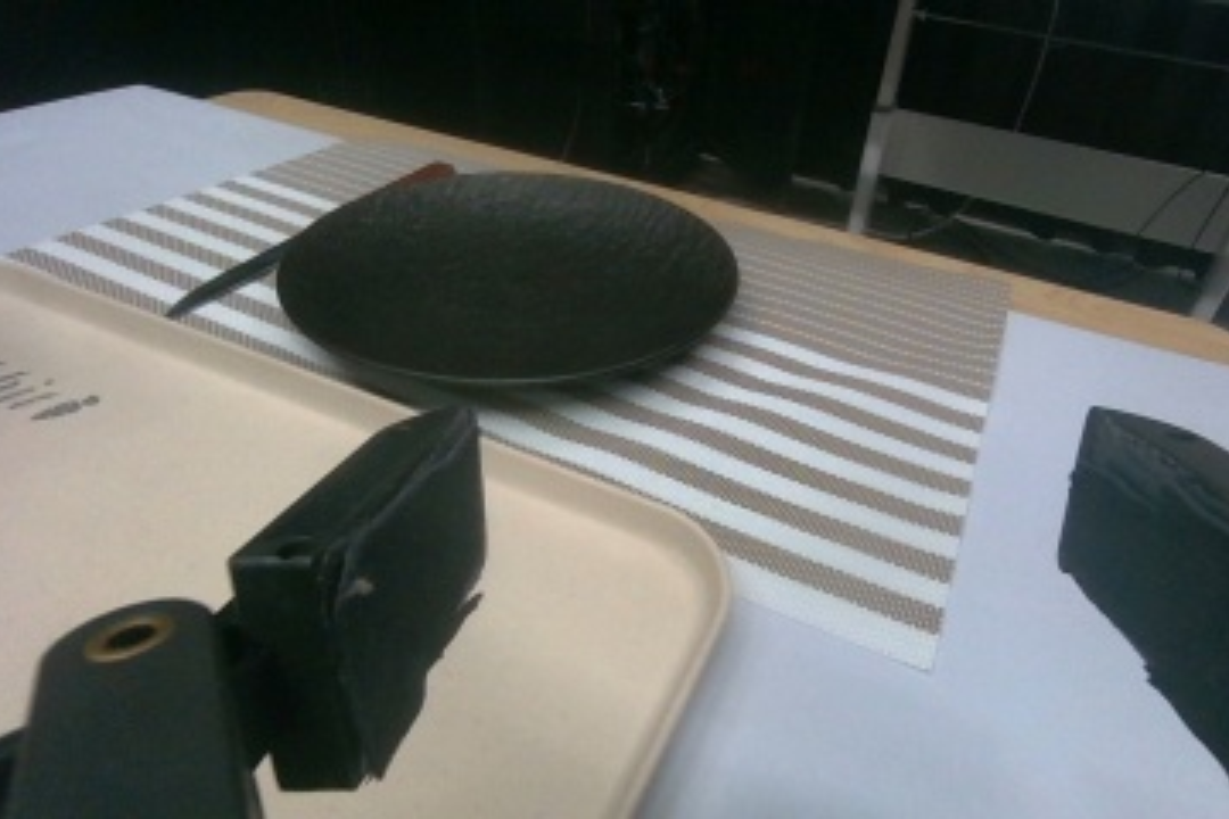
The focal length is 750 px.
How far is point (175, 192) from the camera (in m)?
0.426
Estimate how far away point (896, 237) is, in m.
1.956
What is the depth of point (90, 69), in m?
0.969
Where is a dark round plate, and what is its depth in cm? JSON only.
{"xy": [486, 278], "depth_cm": 36.2}
